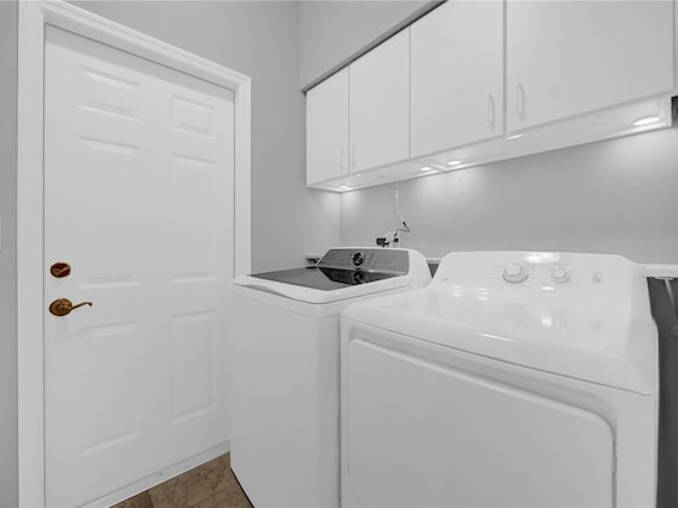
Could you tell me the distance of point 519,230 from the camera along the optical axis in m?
1.52

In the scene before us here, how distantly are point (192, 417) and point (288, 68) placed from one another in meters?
2.26

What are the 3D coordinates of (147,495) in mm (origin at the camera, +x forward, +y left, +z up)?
(1490, 946, -1190)

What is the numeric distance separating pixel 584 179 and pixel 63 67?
7.51 feet

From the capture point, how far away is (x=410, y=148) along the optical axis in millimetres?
1520

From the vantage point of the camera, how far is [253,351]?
4.25 feet

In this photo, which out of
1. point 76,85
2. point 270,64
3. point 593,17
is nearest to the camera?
point 593,17

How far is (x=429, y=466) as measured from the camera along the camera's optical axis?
80cm

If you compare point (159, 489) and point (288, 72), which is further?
point (288, 72)

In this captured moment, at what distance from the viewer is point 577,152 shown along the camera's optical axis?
1366 millimetres

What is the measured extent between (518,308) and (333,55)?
1735 millimetres

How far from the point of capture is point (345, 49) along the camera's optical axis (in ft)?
5.92

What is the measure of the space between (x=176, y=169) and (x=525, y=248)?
1813 millimetres

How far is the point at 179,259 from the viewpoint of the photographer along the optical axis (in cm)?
167

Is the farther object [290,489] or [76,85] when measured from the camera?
[76,85]

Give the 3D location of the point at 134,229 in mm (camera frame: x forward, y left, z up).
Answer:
(1521, 1033, 123)

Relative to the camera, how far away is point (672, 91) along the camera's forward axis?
93 cm

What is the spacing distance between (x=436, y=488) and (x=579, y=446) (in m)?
0.35

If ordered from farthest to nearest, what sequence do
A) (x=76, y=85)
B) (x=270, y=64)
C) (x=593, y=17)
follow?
(x=270, y=64) → (x=76, y=85) → (x=593, y=17)

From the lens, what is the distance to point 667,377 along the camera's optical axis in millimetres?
1129

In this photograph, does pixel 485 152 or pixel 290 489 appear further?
pixel 485 152

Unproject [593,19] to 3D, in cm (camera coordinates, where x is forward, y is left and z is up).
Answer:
(102, -79, 73)

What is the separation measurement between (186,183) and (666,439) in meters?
2.28
